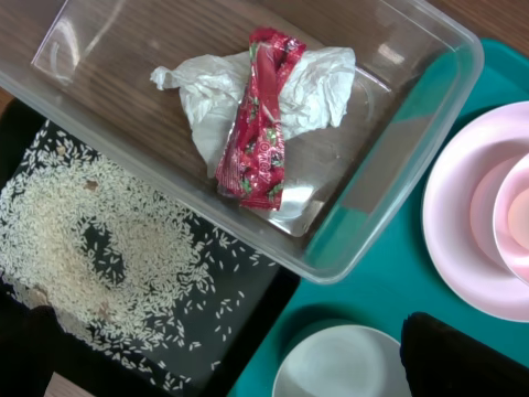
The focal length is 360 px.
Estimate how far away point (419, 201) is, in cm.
32.0
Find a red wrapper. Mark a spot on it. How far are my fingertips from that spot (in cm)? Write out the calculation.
Where the fingertips would meet: pixel (229, 326), depth ≈ 9.5 cm
Red wrapper: pixel (258, 121), depth ≈ 25.9 cm
Ahead = object depth - fingertip depth = 25.9 - 9.5 = 16.4 cm
Right of the fingertips ≈ 1.9 cm
Down from the fingertips ≈ -9.0 cm
Distance = sqrt(ahead^2 + right^2 + down^2) = sqrt(16.4^2 + 1.9^2 + (-9.0)^2) = 18.8 cm
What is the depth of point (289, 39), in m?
0.27
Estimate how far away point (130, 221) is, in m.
0.32
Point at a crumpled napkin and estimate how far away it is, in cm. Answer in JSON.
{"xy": [321, 94], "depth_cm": 27.3}
